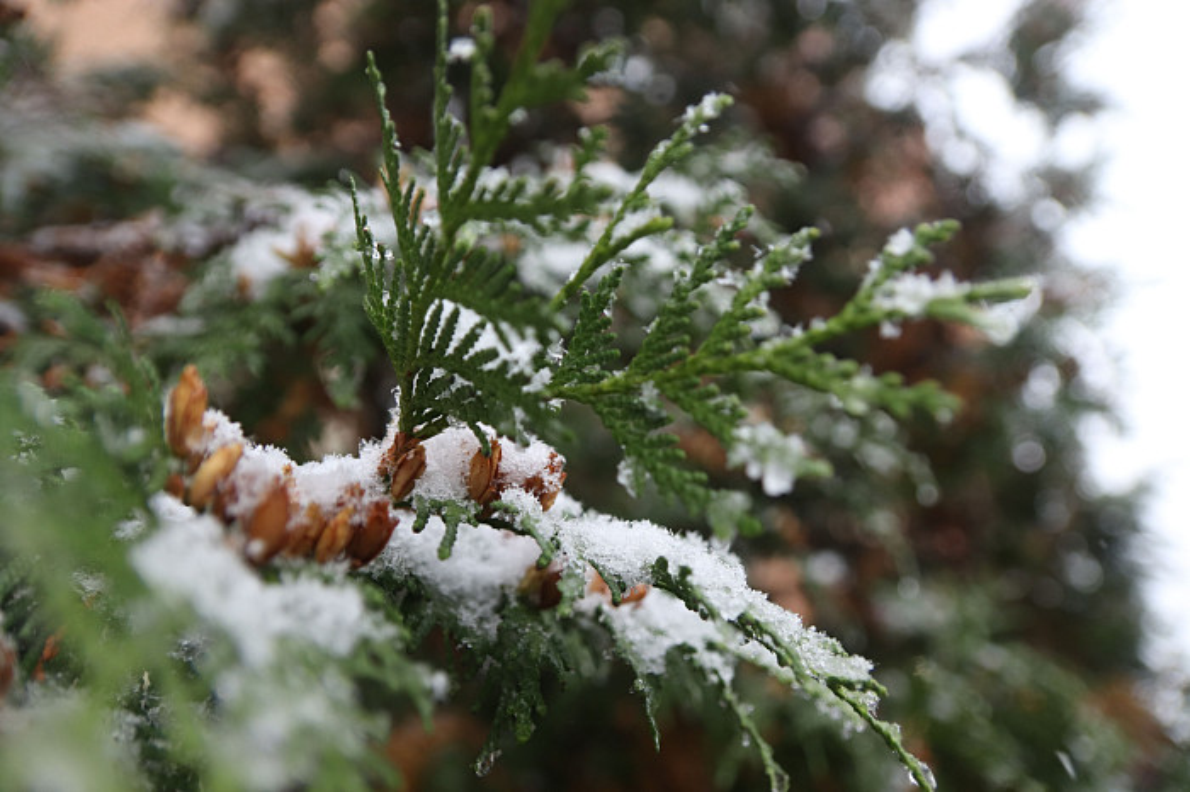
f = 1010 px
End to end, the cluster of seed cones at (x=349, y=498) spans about 67 millimetres.
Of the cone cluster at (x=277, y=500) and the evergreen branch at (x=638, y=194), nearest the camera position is the cone cluster.
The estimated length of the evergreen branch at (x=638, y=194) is 52 millimetres.
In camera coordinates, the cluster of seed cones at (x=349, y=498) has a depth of 189 millimetres.
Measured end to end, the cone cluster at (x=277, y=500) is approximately 42 millimetres.
